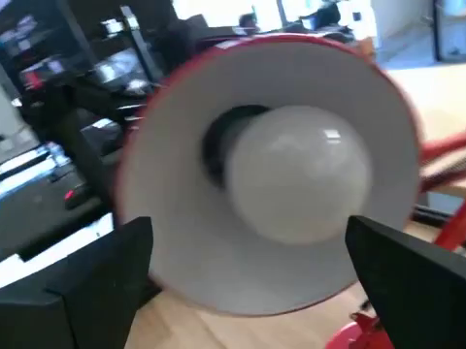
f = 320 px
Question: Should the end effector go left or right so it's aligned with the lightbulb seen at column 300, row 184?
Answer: right

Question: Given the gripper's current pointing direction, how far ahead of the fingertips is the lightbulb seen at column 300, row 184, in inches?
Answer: 1.0

